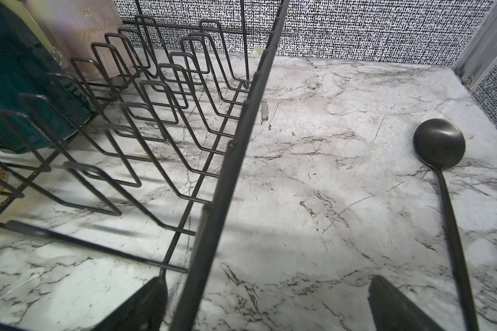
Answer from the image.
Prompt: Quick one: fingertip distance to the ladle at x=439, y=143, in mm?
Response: approximately 224mm

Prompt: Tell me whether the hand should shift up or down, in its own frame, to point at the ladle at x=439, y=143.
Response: up

